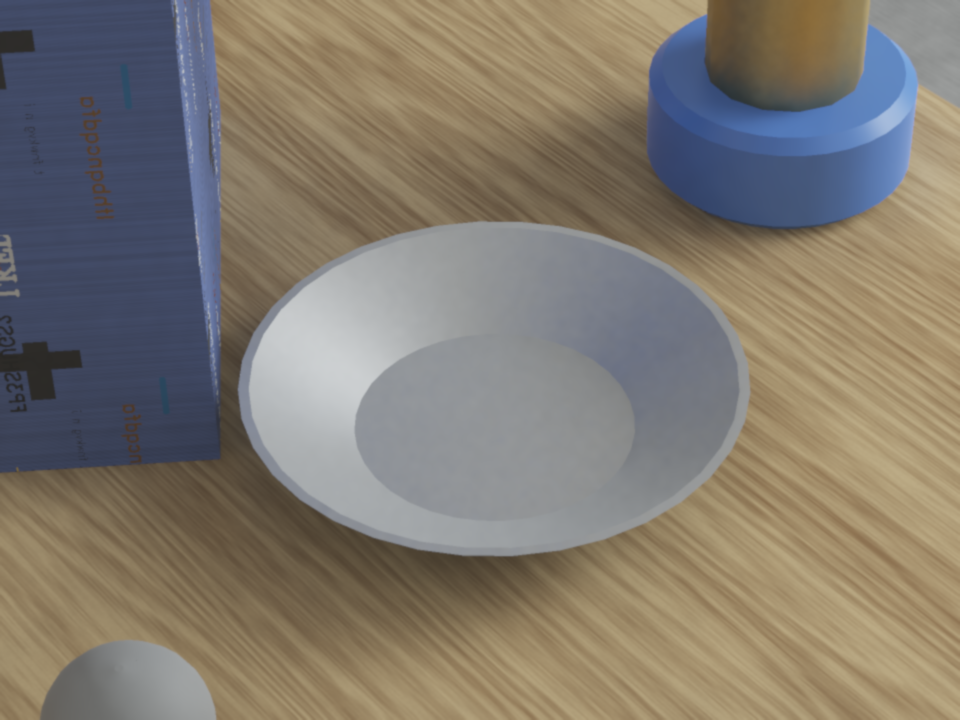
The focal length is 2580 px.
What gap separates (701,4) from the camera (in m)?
0.909

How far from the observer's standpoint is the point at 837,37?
784mm

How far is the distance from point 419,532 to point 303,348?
0.279 ft

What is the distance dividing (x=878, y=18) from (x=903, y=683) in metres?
1.935

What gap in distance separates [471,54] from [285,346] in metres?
0.185

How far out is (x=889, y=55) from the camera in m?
0.820

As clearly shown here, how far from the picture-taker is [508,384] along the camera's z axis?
29.47 inches

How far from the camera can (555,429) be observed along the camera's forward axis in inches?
28.87

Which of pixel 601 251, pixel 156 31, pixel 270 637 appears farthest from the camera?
pixel 601 251

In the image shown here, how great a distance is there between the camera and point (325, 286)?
759 millimetres

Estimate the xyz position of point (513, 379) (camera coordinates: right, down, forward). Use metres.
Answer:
(0.010, 0.006, 0.750)

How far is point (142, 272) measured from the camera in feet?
2.249

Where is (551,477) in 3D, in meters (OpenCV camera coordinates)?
(0.020, 0.033, 0.718)

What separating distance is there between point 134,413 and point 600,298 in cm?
14.4

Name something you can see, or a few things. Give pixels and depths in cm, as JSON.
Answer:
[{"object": "plate", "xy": [494, 388], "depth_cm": 74.7}]

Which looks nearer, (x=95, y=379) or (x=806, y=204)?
(x=95, y=379)

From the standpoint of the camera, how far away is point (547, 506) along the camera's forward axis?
0.709 metres

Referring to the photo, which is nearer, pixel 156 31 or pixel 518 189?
pixel 156 31
